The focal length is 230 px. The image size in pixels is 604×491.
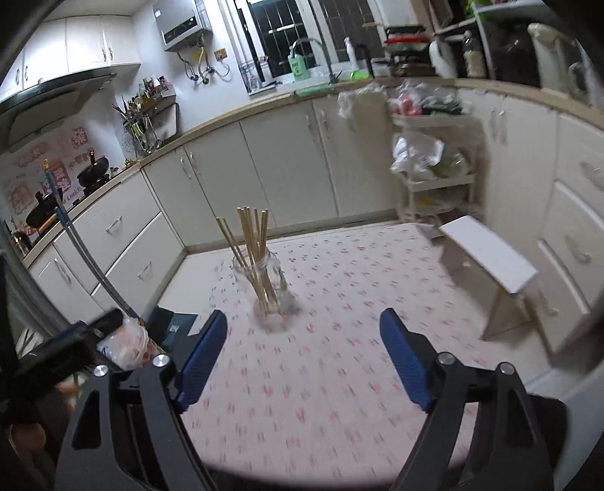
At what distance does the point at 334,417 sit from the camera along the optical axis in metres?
0.253

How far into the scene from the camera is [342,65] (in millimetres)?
1212

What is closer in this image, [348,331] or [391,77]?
[348,331]

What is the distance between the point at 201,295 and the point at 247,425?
1065 mm

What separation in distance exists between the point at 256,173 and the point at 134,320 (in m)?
0.935

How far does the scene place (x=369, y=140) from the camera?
3.264ft

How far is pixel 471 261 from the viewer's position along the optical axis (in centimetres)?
60.2

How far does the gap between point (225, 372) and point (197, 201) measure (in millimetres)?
1230

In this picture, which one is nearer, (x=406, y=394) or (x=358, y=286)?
(x=406, y=394)

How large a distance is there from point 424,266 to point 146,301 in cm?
140.7

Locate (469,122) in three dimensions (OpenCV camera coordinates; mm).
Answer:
(698, -550, 672)

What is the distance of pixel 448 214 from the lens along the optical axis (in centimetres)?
98.5

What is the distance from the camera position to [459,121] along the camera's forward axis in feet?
2.208

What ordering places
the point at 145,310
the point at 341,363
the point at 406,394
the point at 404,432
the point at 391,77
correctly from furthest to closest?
the point at 145,310 > the point at 391,77 > the point at 341,363 > the point at 406,394 > the point at 404,432

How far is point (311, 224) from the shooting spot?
1378 mm

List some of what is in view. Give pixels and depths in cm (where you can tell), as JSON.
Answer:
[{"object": "wooden chopsticks", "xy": [251, 249], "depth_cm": 40.5}, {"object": "glass jar", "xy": [266, 287]}, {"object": "small white stool", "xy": [491, 261], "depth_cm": 55.0}]

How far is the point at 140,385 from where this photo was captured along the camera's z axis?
5.8cm

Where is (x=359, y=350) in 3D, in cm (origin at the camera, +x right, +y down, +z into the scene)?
(8.6, 14.9, 32.8)
